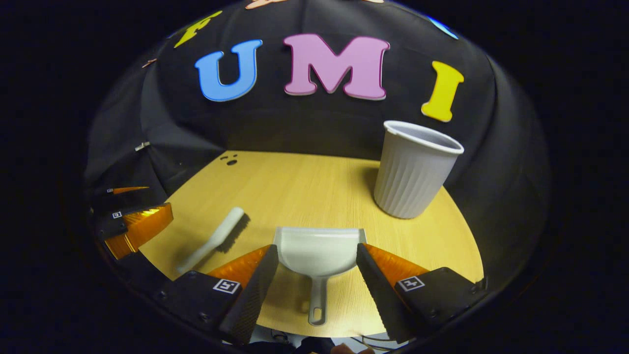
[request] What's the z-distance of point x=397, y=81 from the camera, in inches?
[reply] Its depth is about 11.8 inches.
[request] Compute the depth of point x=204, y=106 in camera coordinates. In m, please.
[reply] It's 0.408 metres away.
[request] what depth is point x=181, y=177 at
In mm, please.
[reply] I'd say 610 millimetres.
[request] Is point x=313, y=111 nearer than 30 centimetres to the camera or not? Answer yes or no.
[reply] No
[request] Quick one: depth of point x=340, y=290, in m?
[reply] 0.218 metres from the camera.
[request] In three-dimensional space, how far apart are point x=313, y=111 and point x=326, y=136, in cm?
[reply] I get 11.2 centimetres.
